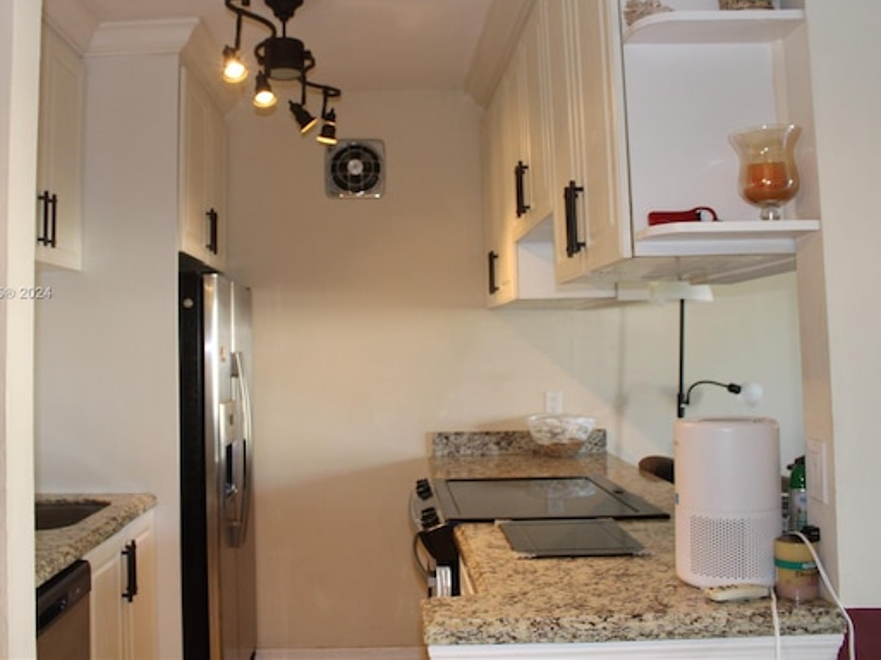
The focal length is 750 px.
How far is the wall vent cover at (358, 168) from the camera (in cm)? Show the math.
Opposite edges: (324, 168), (385, 168)
Actual span ≈ 27.9 cm
Span in the image = 385 − 324 = 61 px
Distance = focal length × actual span / span in the image = 750 × 27.9 / 61 = 343.0 cm
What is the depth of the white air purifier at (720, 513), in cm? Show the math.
Opposite edges: (728, 417), (727, 585)
Actual span ≈ 31.7 cm
Span in the image = √((728 − 727)² + (585 − 417)²) = 168 px
Distance = focal length × actual span / span in the image = 750 × 31.7 / 168 = 141.5 cm
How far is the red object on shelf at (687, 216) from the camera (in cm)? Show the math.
Opposite edges: (646, 218), (716, 213)
Actual span ≈ 13.5 cm
Span in the image = √((716 − 646)² + (218 − 213)²) = 70 px
Distance = focal length × actual span / span in the image = 750 × 13.5 / 70 = 144.6 cm
